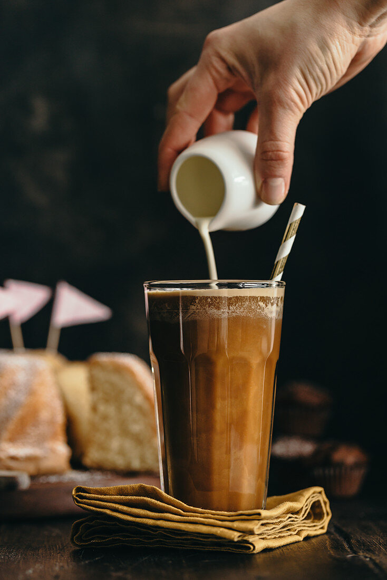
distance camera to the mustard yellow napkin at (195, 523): 49.2 cm
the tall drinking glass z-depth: 52.6 cm
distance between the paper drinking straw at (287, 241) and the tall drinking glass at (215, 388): 10.7 cm
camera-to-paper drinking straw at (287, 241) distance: 55.0 cm
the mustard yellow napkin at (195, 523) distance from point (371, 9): 35.8 cm
